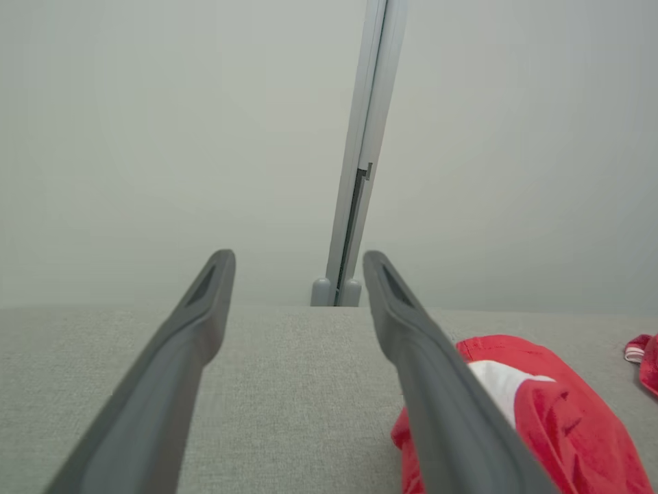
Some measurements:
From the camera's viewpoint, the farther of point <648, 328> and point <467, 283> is point <467, 283>.
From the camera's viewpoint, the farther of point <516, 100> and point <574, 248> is point <574, 248>.
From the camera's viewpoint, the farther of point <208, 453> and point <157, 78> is point <157, 78>.
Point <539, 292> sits 852 mm from the camera.
